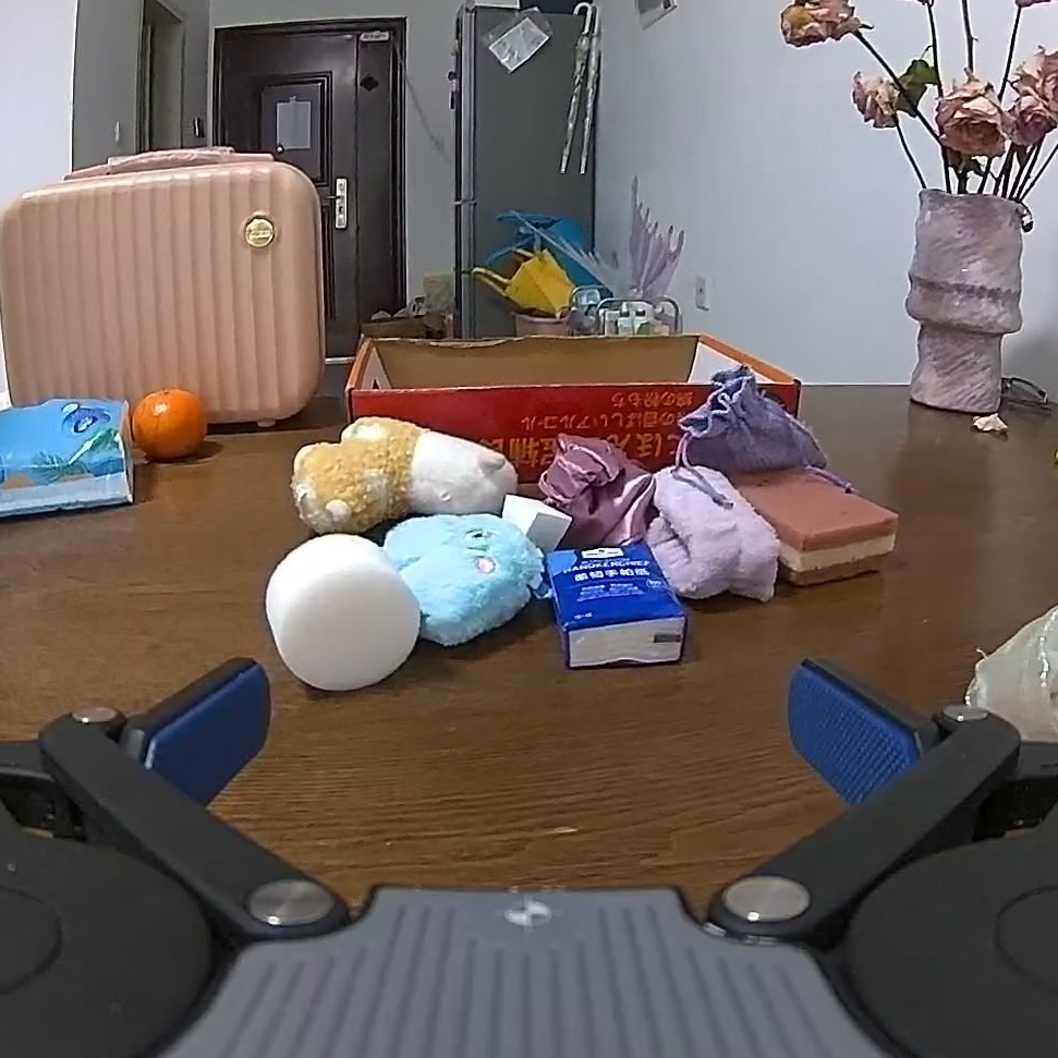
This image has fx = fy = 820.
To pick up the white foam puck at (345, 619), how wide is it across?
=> 5.8 cm
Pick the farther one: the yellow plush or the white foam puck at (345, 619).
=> the yellow plush
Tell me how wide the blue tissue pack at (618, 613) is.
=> 5.6 cm
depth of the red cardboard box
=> 55.5 cm
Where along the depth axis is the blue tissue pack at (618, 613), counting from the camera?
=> 34.4 cm
